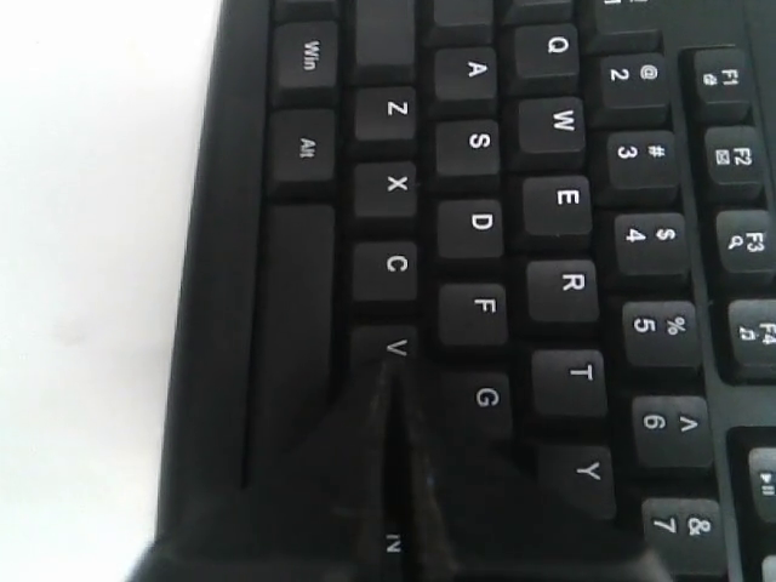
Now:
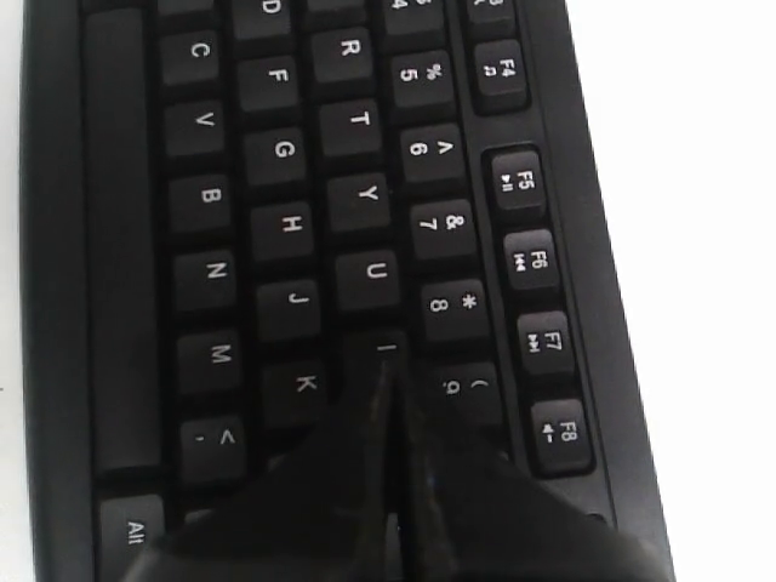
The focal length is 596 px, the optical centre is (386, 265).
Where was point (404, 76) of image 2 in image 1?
[637, 326]
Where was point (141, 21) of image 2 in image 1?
[332, 220]
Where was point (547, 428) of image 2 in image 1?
out of view
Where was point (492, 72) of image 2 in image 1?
[749, 335]
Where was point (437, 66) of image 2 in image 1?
[678, 318]
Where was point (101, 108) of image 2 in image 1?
[278, 316]
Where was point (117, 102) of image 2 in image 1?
[296, 311]
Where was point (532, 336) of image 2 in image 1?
out of view
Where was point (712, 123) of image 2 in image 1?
out of view
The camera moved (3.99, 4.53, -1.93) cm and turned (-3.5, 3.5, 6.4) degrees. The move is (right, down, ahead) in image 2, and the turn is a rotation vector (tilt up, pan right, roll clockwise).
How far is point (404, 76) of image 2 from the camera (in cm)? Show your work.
Match in image 1: (637, 326)
Lens distortion: small
Without the rotation = (637, 326) rotated by (3.5, -3.5, -6.4) degrees = (598, 263)
Disparity in x = 598 − 404 = 194 px
Pixels from centre = 598 − 386 = 212 px
Depth = (focal length × move right − pixels from centre × move ahead) / disparity = (596 × 3.99 − 212 × (-1.93)) / 194 = (2378.04 − (-409.16)) / 194 = 2787.2 / 194 = 14.4 cm
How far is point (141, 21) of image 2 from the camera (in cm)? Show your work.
Match in image 1: (332, 220)
Lens distortion: small
Without the rotation = (332, 220) rotated by (3.5, -3.5, -6.4) degrees = (288, 191)
Disparity in y = 191 − 21 = 170 px
Pixels from centre = 191 − 265 = -74 px
Depth = (focal length × move down − pixels from centre × move ahead) / disparity = (596 × 4.53 − (-74) × (-1.93)) / 170 = (2699.88 − 142.82) / 170 = 2557.06 / 170 = 15.0 cm
